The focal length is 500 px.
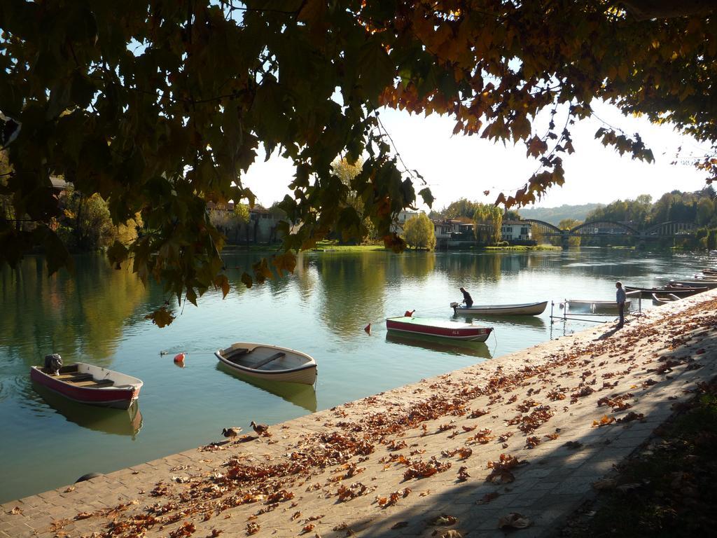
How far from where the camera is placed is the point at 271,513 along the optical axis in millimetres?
5750

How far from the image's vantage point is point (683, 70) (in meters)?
8.73

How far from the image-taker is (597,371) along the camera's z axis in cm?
998

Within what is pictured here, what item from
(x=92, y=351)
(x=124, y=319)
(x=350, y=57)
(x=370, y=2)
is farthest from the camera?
(x=124, y=319)

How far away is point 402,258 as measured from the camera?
79750mm

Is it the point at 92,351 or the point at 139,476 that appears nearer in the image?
the point at 139,476

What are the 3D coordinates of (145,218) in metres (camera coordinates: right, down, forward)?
(-1.68, -0.40, 3.97)

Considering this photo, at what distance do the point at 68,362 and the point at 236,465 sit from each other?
12.8m

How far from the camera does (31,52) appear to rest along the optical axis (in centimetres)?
435

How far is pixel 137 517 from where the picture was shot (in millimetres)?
6879

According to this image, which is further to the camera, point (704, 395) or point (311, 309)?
point (311, 309)

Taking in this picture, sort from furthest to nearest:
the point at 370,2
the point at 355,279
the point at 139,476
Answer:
the point at 355,279 > the point at 139,476 > the point at 370,2

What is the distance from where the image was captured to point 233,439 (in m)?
10.5

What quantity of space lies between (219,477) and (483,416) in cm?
445

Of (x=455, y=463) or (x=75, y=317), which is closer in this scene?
(x=455, y=463)

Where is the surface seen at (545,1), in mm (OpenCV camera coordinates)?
(2107, -3004, 5672)

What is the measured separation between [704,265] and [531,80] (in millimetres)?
84732

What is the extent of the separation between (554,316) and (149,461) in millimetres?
24293

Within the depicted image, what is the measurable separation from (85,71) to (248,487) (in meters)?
6.14

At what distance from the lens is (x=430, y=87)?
3.03 meters

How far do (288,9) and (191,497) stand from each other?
719 cm

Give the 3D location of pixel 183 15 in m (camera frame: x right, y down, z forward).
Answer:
(-1.40, -2.04, 4.05)

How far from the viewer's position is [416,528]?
12.9 ft
